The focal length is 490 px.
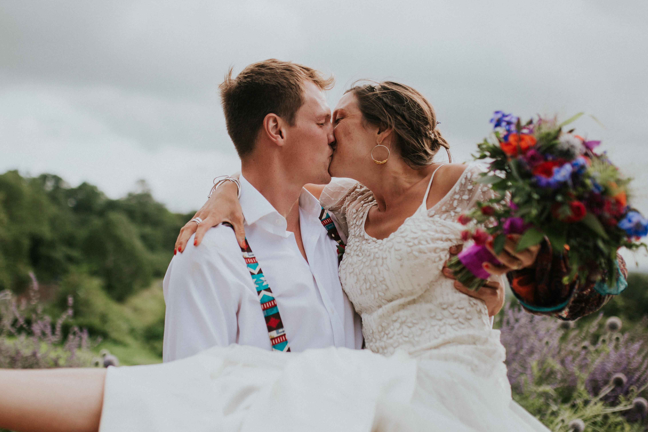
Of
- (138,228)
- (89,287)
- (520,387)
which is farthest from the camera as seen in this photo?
(138,228)

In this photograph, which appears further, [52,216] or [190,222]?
[52,216]

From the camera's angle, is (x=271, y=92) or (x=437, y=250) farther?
(x=271, y=92)

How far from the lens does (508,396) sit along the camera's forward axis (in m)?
2.13

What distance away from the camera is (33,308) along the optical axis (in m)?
5.63

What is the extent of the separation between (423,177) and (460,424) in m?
1.32

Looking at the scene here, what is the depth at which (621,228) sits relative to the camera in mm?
1719

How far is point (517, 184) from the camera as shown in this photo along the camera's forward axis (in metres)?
1.76

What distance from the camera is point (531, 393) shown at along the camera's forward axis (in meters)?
3.79

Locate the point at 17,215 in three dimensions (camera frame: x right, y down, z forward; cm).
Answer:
(-458, -1, 717)

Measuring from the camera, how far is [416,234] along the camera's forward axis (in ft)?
7.46

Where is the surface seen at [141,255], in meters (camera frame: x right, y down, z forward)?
(-2.93, 0.63, 7.77)

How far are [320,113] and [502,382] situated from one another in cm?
164

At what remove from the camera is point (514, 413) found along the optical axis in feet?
6.74

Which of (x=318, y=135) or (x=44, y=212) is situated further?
(x=44, y=212)

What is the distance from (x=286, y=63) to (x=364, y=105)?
523 mm

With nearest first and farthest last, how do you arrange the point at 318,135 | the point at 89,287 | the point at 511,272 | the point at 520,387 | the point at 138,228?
the point at 511,272, the point at 318,135, the point at 520,387, the point at 89,287, the point at 138,228

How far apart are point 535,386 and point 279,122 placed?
111 inches

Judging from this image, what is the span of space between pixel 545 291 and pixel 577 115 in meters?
0.69

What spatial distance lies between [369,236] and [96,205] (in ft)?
23.0

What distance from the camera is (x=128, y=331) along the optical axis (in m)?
6.71

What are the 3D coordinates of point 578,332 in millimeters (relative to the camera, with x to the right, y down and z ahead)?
(2510, 1151, 4943)

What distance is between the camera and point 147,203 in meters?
8.58
